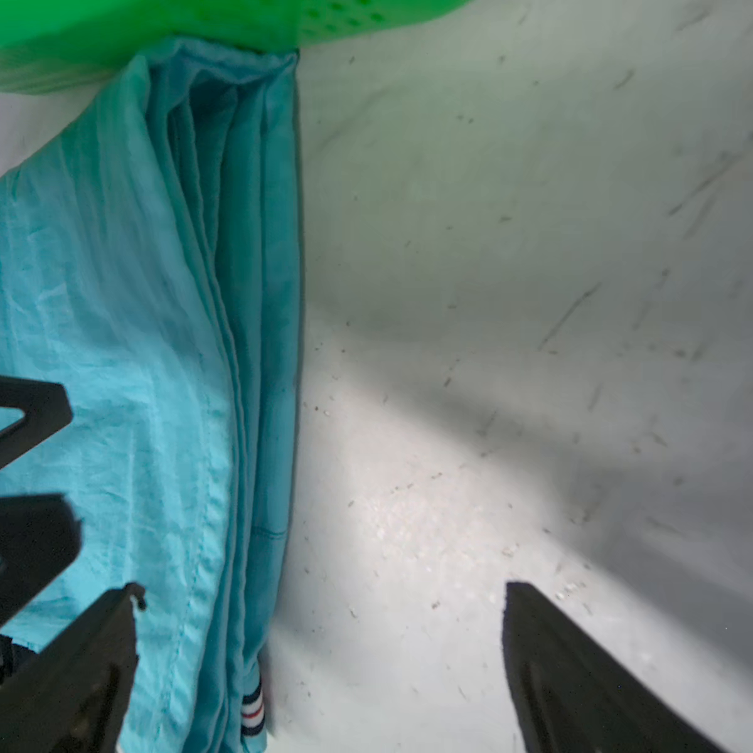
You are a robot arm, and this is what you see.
the cloth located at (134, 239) lateral displacement from the jaws - Left: 7.0 cm
the cloth camera depth - 16.0 cm
the cloth vert. offset from the gripper axis, wrist cam - Up: 5.9 cm
